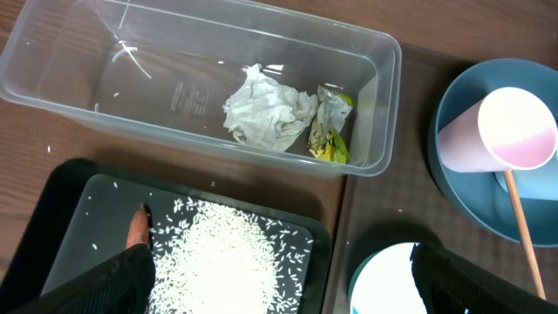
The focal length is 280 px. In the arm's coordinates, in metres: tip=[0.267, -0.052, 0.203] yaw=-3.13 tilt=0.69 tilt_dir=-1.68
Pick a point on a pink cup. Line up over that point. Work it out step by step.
Pink cup: pixel (499, 139)
Spot straight below the gripper: (259, 234)
Gap right in the picture ~ 0.227 m
Gap up in the picture ~ 0.092 m
Picture right, in the arm's axes = (cos(yaw), sin(yaw)) = (cos(-3.13), sin(-3.13)) = (-1.000, -0.012)
Picture up, in the arm's axes = (-sin(yaw), cos(yaw)) = (0.012, -1.000)
Move = gap right * picture right + gap up * picture up = 0.227 * (-1.000, -0.012) + 0.092 * (0.012, -1.000) = (-0.226, -0.095) m
Target = tip + move = (0.267, -0.052) + (-0.226, -0.095) = (0.041, -0.147) m
Length of the move = sqrt((-0.226)**2 + (-0.095)**2) = 0.245 m
Lined up to begin with (within 0.02 m)? 0.245 >= 0.02, so no
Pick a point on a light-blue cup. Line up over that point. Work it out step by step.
Light-blue cup: pixel (535, 181)
Spot straight below the gripper: (259, 234)
Gap right in the picture ~ 0.269 m
Gap up in the picture ~ 0.053 m
Picture right, in the arm's axes = (cos(yaw), sin(yaw)) = (cos(-3.13), sin(-3.13)) = (-1.000, -0.012)
Picture up, in the arm's axes = (-sin(yaw), cos(yaw)) = (0.012, -1.000)
Move = gap right * picture right + gap up * picture up = 0.269 * (-1.000, -0.012) + 0.053 * (0.012, -1.000) = (-0.268, -0.056) m
Target = tip + move = (0.267, -0.052) + (-0.268, -0.056) = (-0.001, -0.108) m
Length of the move = sqrt((-0.268)**2 + (-0.056)**2) = 0.274 m
Lined up to begin with (within 0.02 m)? 0.274 >= 0.02, so no
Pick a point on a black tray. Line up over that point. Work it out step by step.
Black tray: pixel (28, 274)
Spot straight below the gripper: (259, 234)
Gap right in the picture ~ -0.208 m
Gap up in the picture ~ -0.038 m
Picture right, in the arm's axes = (cos(yaw), sin(yaw)) = (cos(-3.13), sin(-3.13)) = (-1.000, -0.012)
Picture up, in the arm's axes = (-sin(yaw), cos(yaw)) = (0.012, -1.000)
Move = gap right * picture right + gap up * picture up = -0.208 * (-1.000, -0.012) + (-0.038) * (0.012, -1.000) = (0.208, 0.040) m
Target = tip + move = (0.267, -0.052) + (0.208, 0.040) = (0.475, -0.012) m
Length of the move = sqrt(0.208**2 + 0.040**2) = 0.212 m
Lined up to begin with (within 0.02 m)? 0.212 >= 0.02, so no
